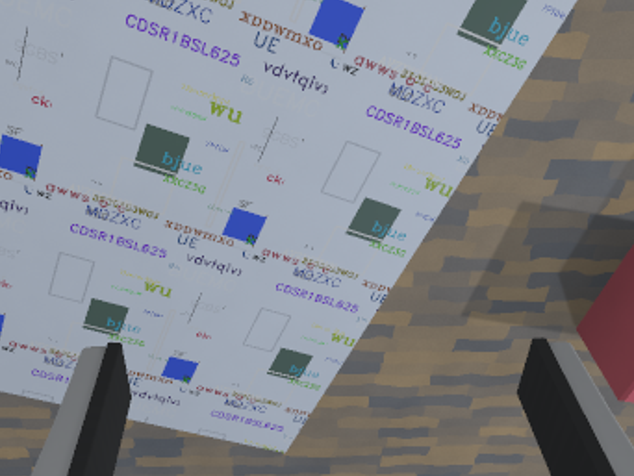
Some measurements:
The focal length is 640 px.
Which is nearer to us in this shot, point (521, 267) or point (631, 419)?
point (521, 267)
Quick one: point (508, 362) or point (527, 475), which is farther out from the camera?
point (527, 475)
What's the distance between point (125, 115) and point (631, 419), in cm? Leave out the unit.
31
